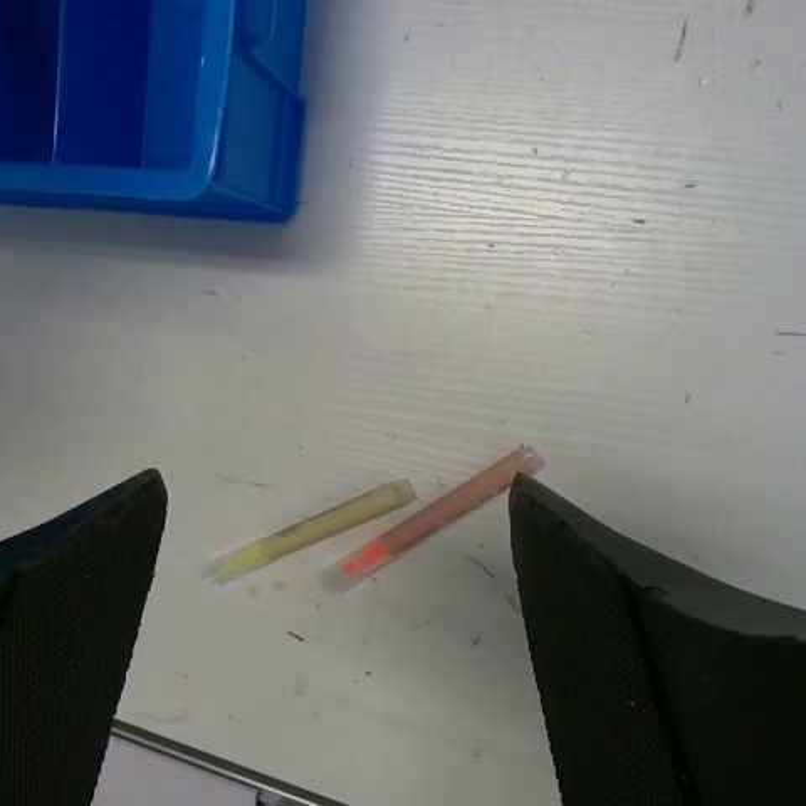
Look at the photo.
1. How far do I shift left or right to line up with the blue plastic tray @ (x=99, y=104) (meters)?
Approximately 0.113 meters to the left.
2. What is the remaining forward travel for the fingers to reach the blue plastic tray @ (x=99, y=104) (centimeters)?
Approximately 20.8 centimeters.
